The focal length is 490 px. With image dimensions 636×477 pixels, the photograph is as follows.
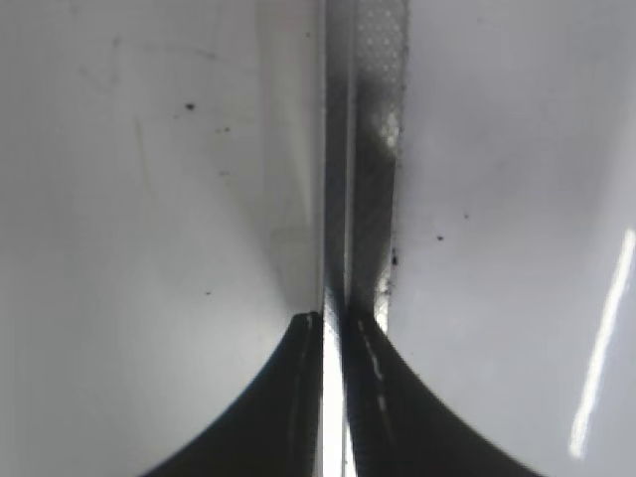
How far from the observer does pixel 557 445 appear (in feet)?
0.446

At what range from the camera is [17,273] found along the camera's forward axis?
0.111 meters

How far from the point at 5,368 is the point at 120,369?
28 mm

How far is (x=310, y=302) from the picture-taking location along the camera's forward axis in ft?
0.383

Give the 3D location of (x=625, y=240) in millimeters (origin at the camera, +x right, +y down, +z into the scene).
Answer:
(70, 4, 112)

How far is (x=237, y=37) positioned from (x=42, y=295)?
7.4cm

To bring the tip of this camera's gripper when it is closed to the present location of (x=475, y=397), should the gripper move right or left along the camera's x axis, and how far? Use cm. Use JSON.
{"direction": "right", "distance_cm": 3.8}

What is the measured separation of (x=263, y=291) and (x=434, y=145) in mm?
51

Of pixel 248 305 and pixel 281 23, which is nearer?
pixel 281 23

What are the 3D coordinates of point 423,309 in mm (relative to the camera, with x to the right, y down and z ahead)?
(25, 21, 116)

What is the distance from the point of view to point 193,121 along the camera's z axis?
100 millimetres

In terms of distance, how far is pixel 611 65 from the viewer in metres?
0.097

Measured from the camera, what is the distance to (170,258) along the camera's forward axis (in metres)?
0.111

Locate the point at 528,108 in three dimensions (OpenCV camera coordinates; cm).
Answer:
(4.3, -2.3, 10.0)

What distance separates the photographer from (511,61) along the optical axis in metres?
0.096

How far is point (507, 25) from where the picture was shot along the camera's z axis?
0.092m

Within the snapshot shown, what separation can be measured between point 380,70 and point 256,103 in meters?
0.025

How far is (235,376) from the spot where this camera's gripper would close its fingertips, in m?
0.024

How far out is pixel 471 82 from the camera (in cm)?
9.7

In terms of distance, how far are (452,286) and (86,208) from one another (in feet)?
0.274

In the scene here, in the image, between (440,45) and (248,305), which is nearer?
(440,45)

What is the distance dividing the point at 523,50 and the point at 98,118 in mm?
84

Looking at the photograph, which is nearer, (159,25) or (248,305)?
(159,25)

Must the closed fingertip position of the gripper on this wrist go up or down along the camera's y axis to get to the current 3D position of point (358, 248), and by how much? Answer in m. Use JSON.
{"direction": "up", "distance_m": 0.029}

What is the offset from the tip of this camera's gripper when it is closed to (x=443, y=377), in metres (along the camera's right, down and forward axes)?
(0.029, 0.004, 0.004)
